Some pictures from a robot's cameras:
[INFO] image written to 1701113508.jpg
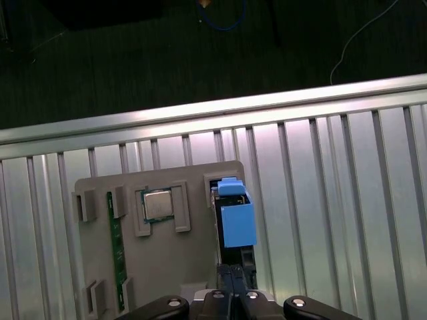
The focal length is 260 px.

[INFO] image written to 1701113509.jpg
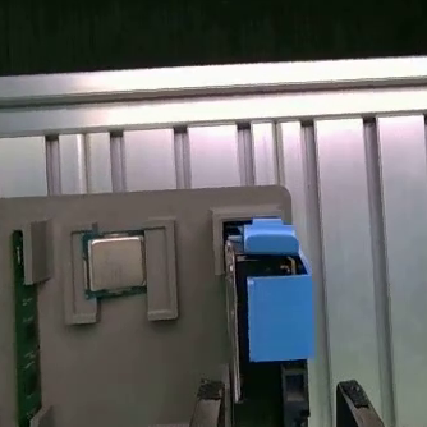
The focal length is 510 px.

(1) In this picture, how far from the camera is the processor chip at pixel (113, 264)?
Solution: 29.3 centimetres or so.
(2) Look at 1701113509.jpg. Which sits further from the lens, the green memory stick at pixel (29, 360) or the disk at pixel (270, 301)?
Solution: My answer is the green memory stick.
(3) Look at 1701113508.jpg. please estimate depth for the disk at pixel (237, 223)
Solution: 16.0 centimetres or so.
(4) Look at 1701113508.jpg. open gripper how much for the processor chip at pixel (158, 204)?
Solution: 3.2 centimetres
